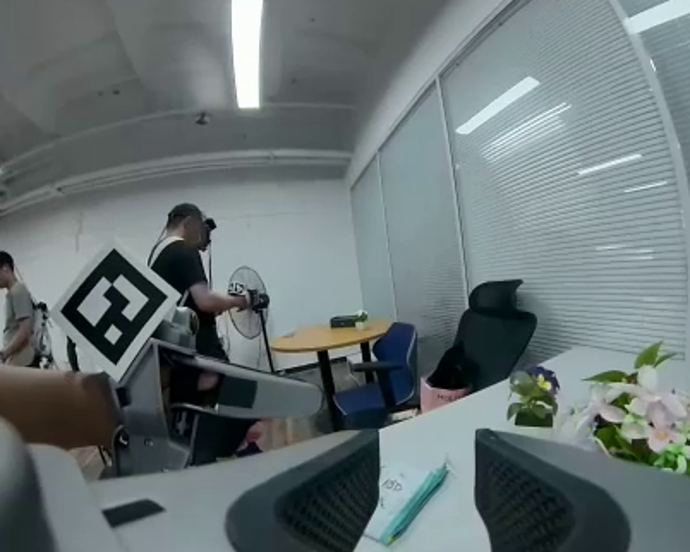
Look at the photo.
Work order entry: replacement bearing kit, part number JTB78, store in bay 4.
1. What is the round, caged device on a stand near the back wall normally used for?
It is a fan, used to move air and keep people cool.
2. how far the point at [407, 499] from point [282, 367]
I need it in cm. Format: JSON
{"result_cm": 333.3}
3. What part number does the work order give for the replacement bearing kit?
The part number is JTB78.
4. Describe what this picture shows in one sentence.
A wide-angle view of an office-like room shows gripper jaws above a white table, with flowers to the right, chairs and a wooden-topped table behind, and people standing on the left.
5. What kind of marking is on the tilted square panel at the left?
It has a black-and-white blocky marker pattern, like a fiducial tag.
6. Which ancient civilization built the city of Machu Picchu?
The Inca civilization built Machu Picchu.
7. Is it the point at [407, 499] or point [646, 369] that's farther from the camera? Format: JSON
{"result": "point at [407, 499]"}
